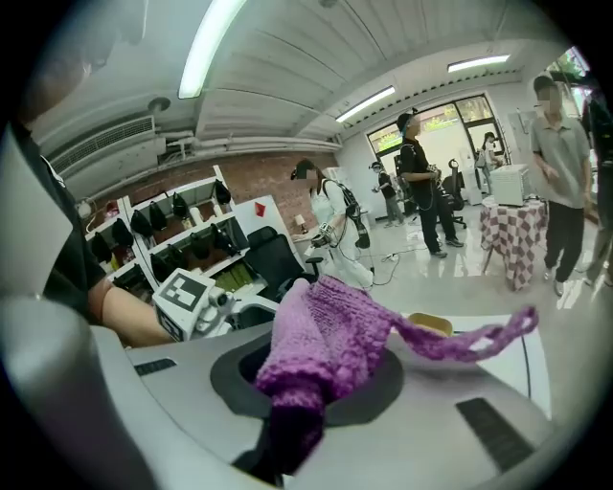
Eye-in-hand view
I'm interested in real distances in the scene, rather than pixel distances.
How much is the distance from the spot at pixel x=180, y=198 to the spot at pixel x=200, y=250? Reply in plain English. It's about 0.57 meters.
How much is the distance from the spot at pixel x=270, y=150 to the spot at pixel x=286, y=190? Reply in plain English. It's about 0.93 meters.
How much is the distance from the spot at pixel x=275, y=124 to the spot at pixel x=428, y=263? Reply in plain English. It's about 3.73 meters.
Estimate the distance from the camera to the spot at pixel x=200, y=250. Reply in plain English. It's about 1.20 meters away.
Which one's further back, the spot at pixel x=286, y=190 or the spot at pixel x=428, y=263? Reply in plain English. The spot at pixel x=286, y=190, by depth.
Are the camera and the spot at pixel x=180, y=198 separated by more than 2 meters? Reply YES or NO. NO.
